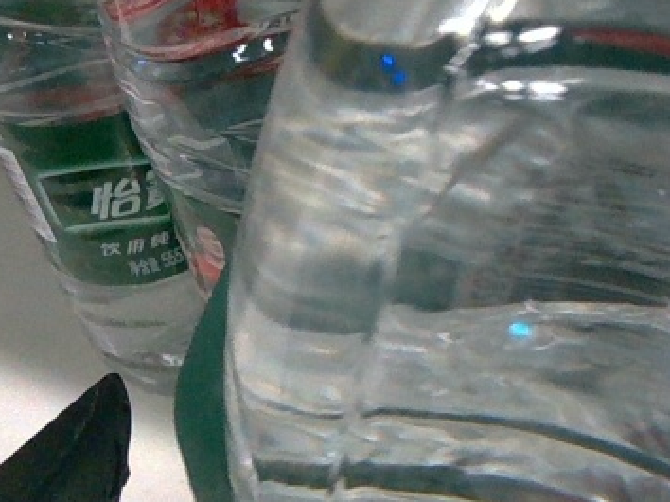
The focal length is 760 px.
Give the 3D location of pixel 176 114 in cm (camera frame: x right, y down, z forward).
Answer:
(-2.8, -2.4, 13.6)

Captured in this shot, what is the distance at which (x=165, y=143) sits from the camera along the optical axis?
5.62 inches

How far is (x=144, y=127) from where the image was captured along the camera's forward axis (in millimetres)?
145

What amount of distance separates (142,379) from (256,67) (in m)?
0.151

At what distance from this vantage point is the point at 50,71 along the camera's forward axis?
0.164 metres

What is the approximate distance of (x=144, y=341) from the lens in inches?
9.04

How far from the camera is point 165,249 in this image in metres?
0.202

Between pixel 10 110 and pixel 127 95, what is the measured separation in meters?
0.044

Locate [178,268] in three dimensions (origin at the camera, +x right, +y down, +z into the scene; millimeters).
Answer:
(-42, 5, 207)

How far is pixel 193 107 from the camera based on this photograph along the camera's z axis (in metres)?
0.134

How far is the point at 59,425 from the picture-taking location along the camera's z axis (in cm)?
9.0

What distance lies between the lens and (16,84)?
0.549 feet

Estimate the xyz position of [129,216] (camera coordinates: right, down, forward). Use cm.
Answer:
(-5.1, -0.9, 19.1)

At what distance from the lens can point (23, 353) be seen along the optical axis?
275 mm
